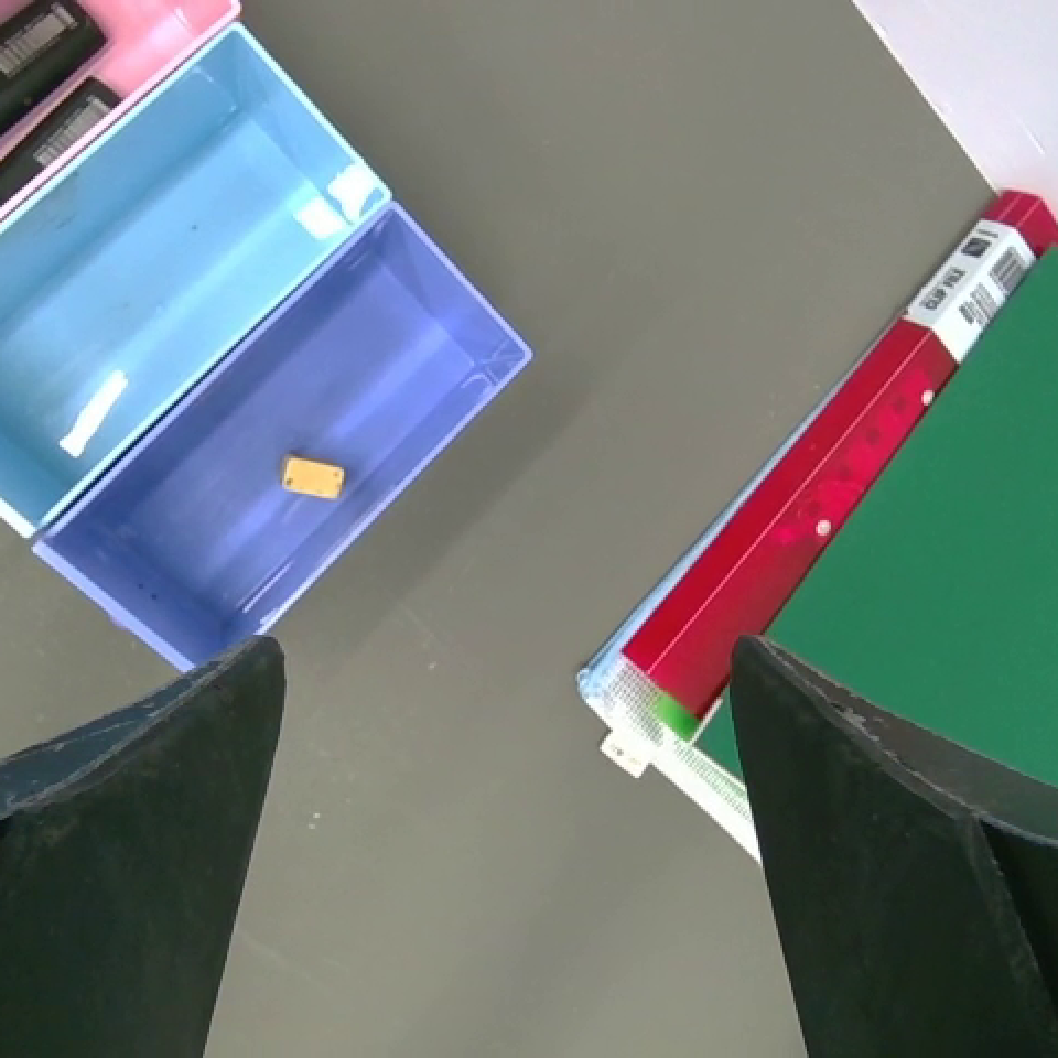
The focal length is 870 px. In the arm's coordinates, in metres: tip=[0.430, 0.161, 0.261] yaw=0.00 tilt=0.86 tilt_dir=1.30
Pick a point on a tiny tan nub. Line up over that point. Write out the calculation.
Tiny tan nub: pixel (303, 474)
Going straight down, the gripper lands at: (350, 553)
Gap right in the picture ≈ -0.022 m
Gap up in the picture ≈ 0.033 m
Picture right, in the arm's axes = (cos(yaw), sin(yaw)) = (cos(0.00), sin(0.00)) = (1.000, 0.000)
Picture up, in the arm's axes = (-sin(yaw), cos(yaw)) = (0.000, 1.000)
Move = gap right * picture right + gap up * picture up = -0.022 * (1.000, 0.000) + 0.033 * (0.000, 1.000) = (-0.022, 0.033) m
Goal = tip + move = (0.430, 0.161) + (-0.022, 0.033) = (0.408, 0.194) m
Distance to move = sqrt((-0.022)^2 + 0.033^2) = 0.040 m
Lined up already (within 0.02 m)? 0.040 >= 0.02, so no
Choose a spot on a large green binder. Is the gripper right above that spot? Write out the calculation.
Large green binder: pixel (1023, 589)
Going straight down, the gripper lands at: (350, 553)
Gap right in the picture ≈ 0.328 m
Gap up in the picture ≈ -0.020 m
Picture right, in the arm's axes = (cos(yaw), sin(yaw)) = (cos(0.00), sin(0.00)) = (1.000, 0.000)
Picture up, in the arm's axes = (-sin(yaw), cos(yaw)) = (0.000, 1.000)
Move = gap right * picture right + gap up * picture up = 0.328 * (1.000, 0.000) + (-0.020) * (0.000, 1.000) = (0.328, -0.020) m
Goal = tip + move = (0.430, 0.161) + (0.328, -0.020) = (0.758, 0.141) m
Distance to move = sqrt(0.328^2 + (-0.020)^2) = 0.329 m
Lined up (within 0.02 m)? 0.329 >= 0.02, so no
